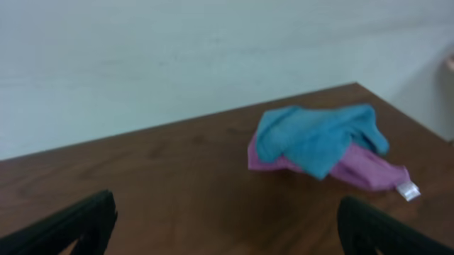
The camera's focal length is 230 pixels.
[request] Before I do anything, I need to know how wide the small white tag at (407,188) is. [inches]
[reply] about 1.2 in
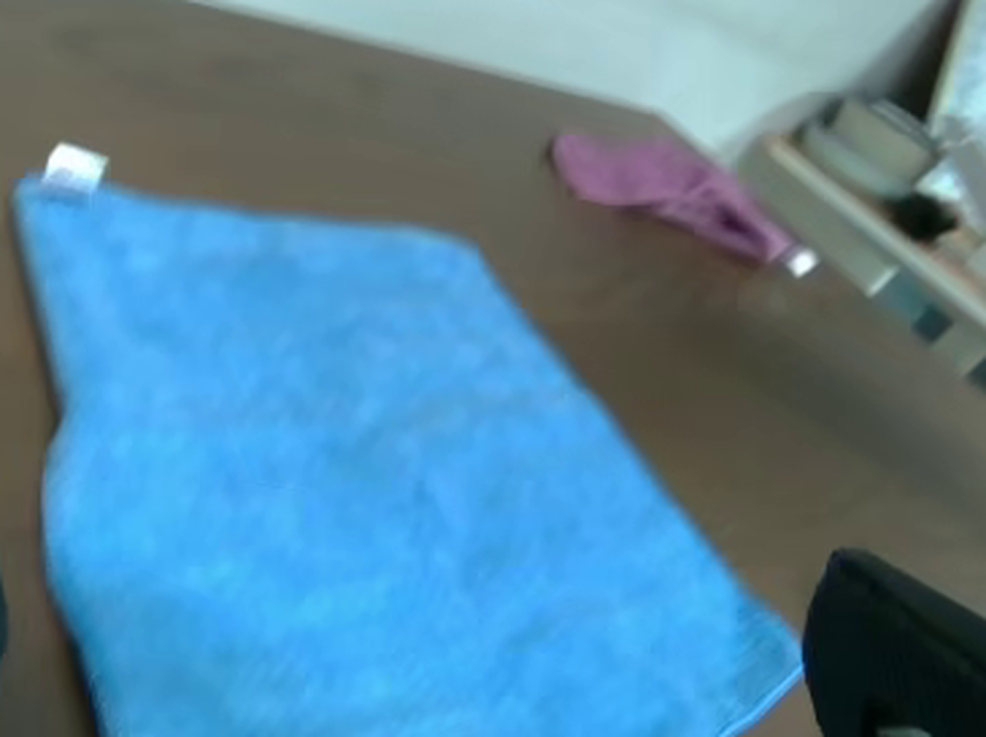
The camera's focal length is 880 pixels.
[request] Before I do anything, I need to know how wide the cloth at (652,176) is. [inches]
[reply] about 2.7 in
